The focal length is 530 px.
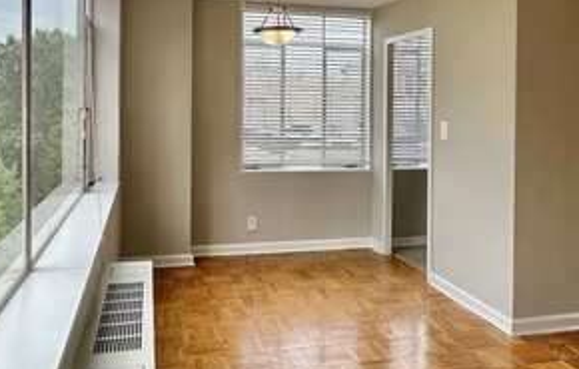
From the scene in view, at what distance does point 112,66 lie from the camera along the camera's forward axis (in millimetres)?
4048

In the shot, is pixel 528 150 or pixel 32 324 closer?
pixel 32 324

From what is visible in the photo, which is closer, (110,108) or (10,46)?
(10,46)

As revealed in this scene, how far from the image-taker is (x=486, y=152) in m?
3.60

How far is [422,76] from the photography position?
5.37 meters

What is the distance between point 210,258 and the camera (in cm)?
502

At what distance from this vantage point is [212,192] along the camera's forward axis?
5.00 m

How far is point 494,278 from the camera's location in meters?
3.61

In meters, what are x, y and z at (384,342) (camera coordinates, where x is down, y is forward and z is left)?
(0.91, 3.35, -0.56)

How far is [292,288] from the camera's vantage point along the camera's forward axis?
4.28 meters

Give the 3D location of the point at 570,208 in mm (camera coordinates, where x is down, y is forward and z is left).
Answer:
(126, 3471, -1779)

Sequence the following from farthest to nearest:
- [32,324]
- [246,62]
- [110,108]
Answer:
[246,62], [110,108], [32,324]

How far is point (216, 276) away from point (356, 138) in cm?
198

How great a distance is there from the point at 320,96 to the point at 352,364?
2.84 m

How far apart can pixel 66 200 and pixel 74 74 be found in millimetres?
801

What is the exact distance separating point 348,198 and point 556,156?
2280 mm

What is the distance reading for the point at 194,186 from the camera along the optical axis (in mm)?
4947

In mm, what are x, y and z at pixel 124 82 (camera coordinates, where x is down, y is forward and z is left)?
(-883, 4366, 1412)

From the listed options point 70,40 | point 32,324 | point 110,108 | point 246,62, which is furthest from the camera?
point 246,62

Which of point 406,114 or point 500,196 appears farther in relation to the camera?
point 406,114

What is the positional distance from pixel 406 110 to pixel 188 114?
2.24m

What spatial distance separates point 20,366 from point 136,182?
10.8ft

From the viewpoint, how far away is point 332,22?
5.12 m
